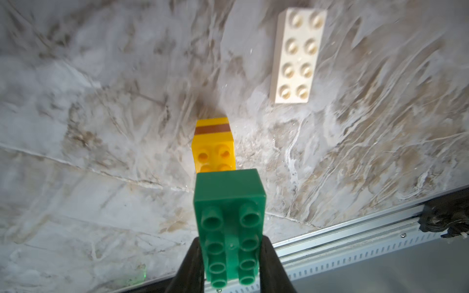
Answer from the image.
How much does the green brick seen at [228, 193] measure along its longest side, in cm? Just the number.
6.0
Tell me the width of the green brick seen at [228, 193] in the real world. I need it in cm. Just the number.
2.9
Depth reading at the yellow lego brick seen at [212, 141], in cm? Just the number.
12.3
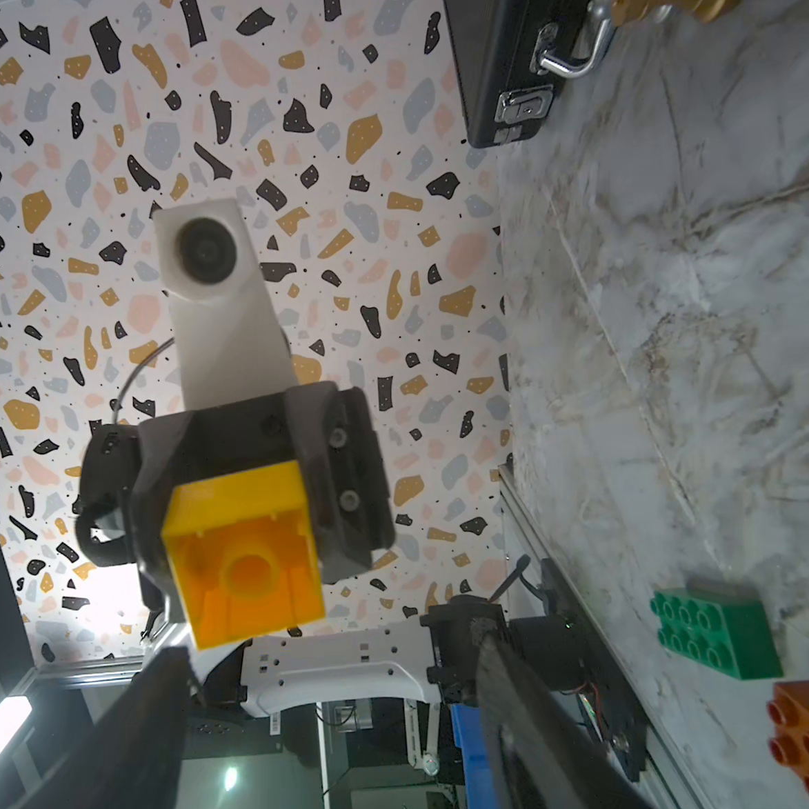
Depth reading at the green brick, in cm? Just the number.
22.9
